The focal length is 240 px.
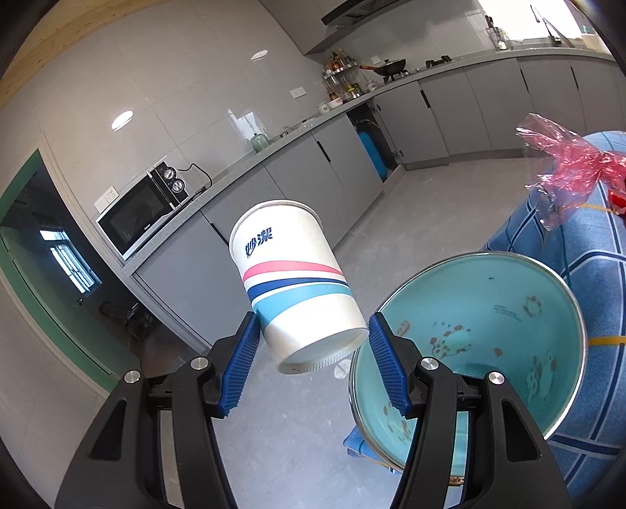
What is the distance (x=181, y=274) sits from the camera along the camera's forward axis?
0.928 metres

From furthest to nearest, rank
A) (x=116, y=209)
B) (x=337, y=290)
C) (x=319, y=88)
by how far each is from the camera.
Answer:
(x=319, y=88) → (x=116, y=209) → (x=337, y=290)

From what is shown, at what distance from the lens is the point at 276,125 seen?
1768 mm

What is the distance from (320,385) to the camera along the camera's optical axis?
34.05 inches

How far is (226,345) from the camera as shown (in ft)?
0.284

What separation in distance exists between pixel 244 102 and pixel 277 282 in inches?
78.13

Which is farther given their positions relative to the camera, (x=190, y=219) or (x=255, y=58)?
(x=255, y=58)

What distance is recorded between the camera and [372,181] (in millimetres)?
1668

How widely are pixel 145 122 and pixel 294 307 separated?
5.921ft

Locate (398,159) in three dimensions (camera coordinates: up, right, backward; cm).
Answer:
(87.5, 75.9, -195.9)

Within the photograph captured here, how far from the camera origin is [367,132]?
6.027ft

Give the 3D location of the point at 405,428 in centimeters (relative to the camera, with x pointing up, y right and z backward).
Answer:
(-20.9, 11.2, -22.6)

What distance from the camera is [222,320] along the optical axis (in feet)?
3.483

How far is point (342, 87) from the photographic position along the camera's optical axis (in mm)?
2055

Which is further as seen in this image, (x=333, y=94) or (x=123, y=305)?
(x=123, y=305)

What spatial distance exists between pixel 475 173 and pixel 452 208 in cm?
45.3

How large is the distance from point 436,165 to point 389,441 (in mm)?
2086

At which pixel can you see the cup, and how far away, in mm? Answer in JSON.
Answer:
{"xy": [294, 282], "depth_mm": 113}
